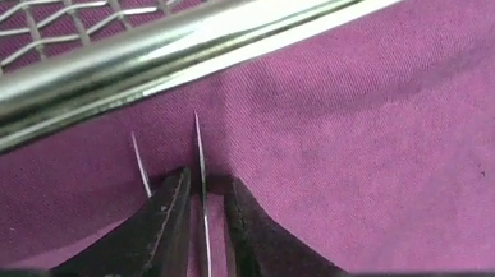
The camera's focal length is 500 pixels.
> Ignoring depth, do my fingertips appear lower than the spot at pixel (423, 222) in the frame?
no
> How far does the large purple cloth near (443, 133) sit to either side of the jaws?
88 mm to the right
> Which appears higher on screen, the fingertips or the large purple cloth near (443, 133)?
the large purple cloth near (443, 133)
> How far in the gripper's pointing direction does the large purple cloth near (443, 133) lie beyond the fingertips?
35 mm
